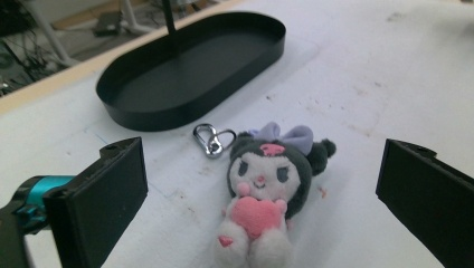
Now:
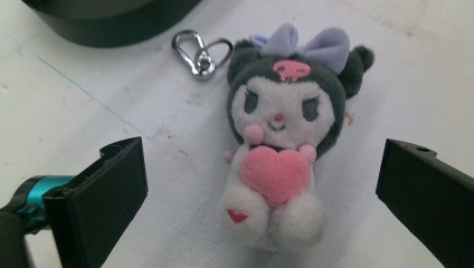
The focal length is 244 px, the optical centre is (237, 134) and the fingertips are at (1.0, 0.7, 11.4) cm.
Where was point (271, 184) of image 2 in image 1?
[251, 219]
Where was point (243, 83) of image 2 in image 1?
[239, 156]
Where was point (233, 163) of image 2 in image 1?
[226, 211]
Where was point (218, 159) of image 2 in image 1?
[217, 216]
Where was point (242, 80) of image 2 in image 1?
[238, 155]
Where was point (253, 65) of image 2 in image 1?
[247, 146]
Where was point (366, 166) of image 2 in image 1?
[336, 231]
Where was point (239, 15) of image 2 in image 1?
[244, 115]
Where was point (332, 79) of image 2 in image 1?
[299, 157]
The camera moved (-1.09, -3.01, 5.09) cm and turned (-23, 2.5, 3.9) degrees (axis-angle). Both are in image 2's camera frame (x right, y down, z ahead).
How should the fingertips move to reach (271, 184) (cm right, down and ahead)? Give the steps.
Match in image 1: (251, 219)
Lens distortion: small
Without the rotation = (251, 219) rotated by (23, -2.5, -3.9) degrees = (242, 117)
Disparity in y = 117 − 184 = -67 px
Pixels from centre = 117 − 134 = -17 px
Depth = (focal length × move down − pixels from centre × move ahead) / disparity = (244 × (-3.01) − (-17) × 5.09) / (-67) = (-734.44 − (-86.53)) / (-67) = -647.91 / (-67) = 9.7 cm
Right of the camera = (x − centre x) × depth / focal length = (271 − 237) × 9.7 / 244 = 1.4 cm
Down from the camera = (y − centre y) × depth / focal length = (184 − 134) × 9.7 / 244 = 2.0 cm
From the fingertips = (right, down, depth) − fingertips = (1.4, 2.0, 9.7) − (1.0, 0.7, 11.4) = (0.4, 1.3, -1.7) cm
Between the fingers? yes
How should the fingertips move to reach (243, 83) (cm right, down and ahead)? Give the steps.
Match in image 1: (239, 156)
Lens distortion: small
Without the rotation = (239, 156) rotated by (23, -2.5, -3.9) degrees = (226, 56)
Disparity in y = 56 − 83 = -27 px
Pixels from centre = 56 − 134 = -78 px
Depth = (focal length × move down − pixels from centre × move ahead) / disparity = (244 × (-3.01) − (-78) × 5.09) / (-27) = (-734.44 − (-397.02)) / (-27) = -337.42 / (-27) = 12.5 cm
Right of the camera = (x − centre x) × depth / focal length = (243 − 237) × 12.5 / 244 = 0.3 cm
Down from the camera = (y − centre y) × depth / focal length = (83 − 134) × 12.5 / 244 = -2.6 cm
From the fingertips = (right, down, depth) − fingertips = (0.3, -2.6, 12.5) − (1.0, 0.7, 11.4) = (-0.7, -3.3, 1.1) cm
Between the fingers? no
